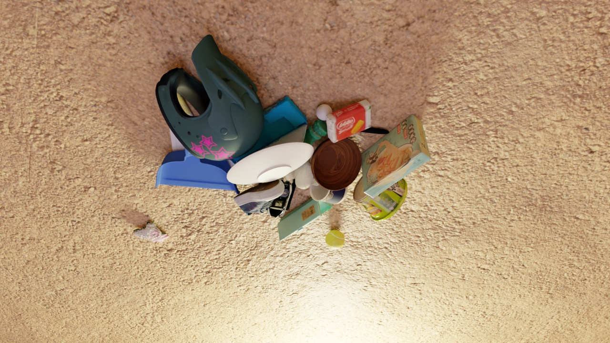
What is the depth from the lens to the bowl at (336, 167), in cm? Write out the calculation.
Edges: (329, 139), (329, 189)
Physical size across the line of sight: about 13.7 cm
Size in the image = 189 - 139 = 50 px
Focal length: about 440 px
Depth = focal length * physical size / size in the image = 440 * 13.7 / 50 = 120.6 cm
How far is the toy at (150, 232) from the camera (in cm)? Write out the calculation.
Edges: (134, 230), (165, 239)
Physical size across the line of sight: about 11.3 cm
Size in the image = sqrt((165 - 134)^2 + (239 - 230)^2) = 32 px
Depth = focal length * physical size / size in the image = 440 * 11.3 / 32 = 155.4 cm
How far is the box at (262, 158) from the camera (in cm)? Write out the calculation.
Edges: (287, 96), (233, 183)
Physical size across the line of sight: about 26.1 cm
Size in the image = sqrt((287 - 233)^2 + (183 - 96)^2) = 102 px
Depth = focal length * physical size / size in the image = 440 * 26.1 / 102 = 112.6 cm
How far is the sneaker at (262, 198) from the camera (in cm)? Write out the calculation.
Edges: (237, 205), (284, 183)
Physical size across the line of sight: about 14.6 cm
Size in the image = sqrt((284 - 237)^2 + (205 - 183)^2) = 52 px
Depth = focal length * physical size / size in the image = 440 * 14.6 / 52 = 123.5 cm
